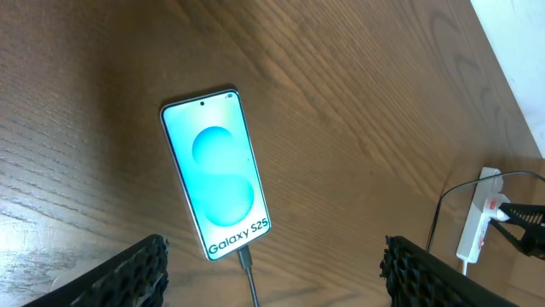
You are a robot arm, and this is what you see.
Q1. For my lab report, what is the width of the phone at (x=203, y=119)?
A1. 2.7 in, roughly.

